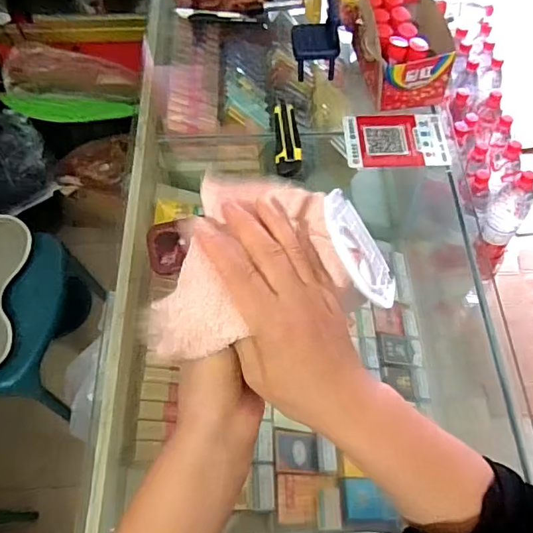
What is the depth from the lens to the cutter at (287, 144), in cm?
76.3
